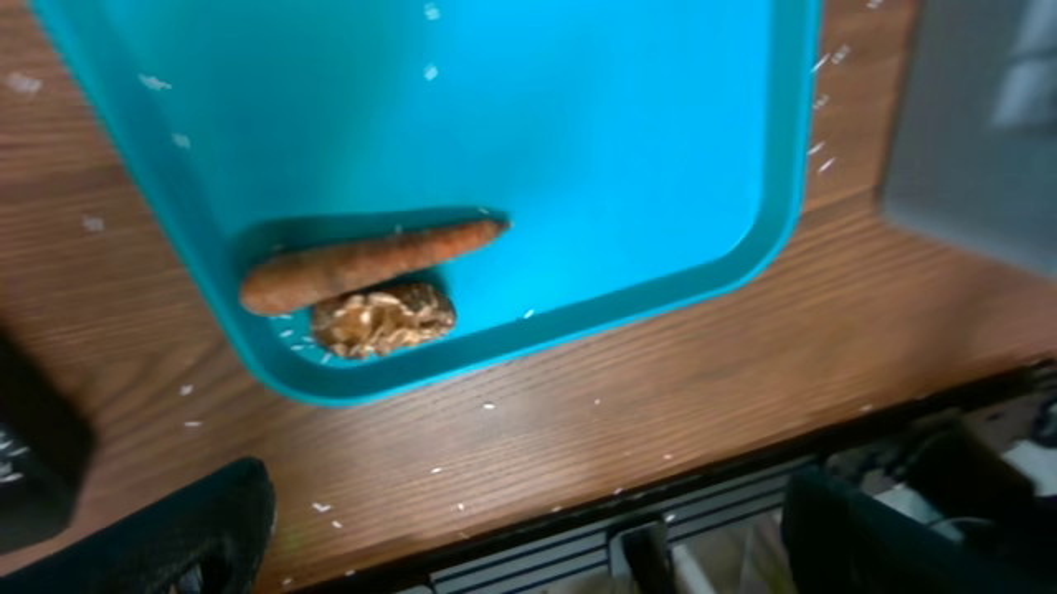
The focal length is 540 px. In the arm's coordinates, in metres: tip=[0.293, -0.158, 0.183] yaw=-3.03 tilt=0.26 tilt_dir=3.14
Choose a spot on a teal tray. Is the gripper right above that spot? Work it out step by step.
Teal tray: at (321, 121)
Going straight down, the gripper lands at: (430, 190)
Error right in the image ~ -0.044 m
Error up in the image ~ 0.033 m
Image right, in the arm's axes = (cos(yaw), sin(yaw)) = (cos(-3.03), sin(-3.03)) = (-0.994, -0.111)
Image up, in the arm's axes = (-sin(yaw), cos(yaw)) = (0.111, -0.994)
Move = error right * image right + error up * image up = -0.044 * (-0.994, -0.111) + 0.033 * (0.111, -0.994) = (0.047, -0.028) m
Target = tip + move = (0.293, -0.158) + (0.047, -0.028) = (0.340, -0.186) m
Distance to move = sqrt(0.047**2 + (-0.028)**2) = 0.055 m
Lined up (within 0.02 m)? 0.055 >= 0.02, so no
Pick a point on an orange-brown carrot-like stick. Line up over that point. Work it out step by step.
Orange-brown carrot-like stick: at (306, 278)
Going straight down, the gripper lands at: (430, 190)
Error right in the image ~ -0.059 m
Error up in the image ~ -0.029 m
Image right, in the arm's axes = (cos(yaw), sin(yaw)) = (cos(-3.03), sin(-3.03)) = (-0.994, -0.111)
Image up, in the arm's axes = (-sin(yaw), cos(yaw)) = (0.111, -0.994)
Move = error right * image right + error up * image up = -0.059 * (-0.994, -0.111) + (-0.029) * (0.111, -0.994) = (0.055, 0.035) m
Target = tip + move = (0.293, -0.158) + (0.055, 0.035) = (0.348, -0.123) m
Distance to move = sqrt(0.055**2 + 0.035**2) = 0.065 m
Lined up before moving (within 0.02 m)? 0.065 >= 0.02, so no
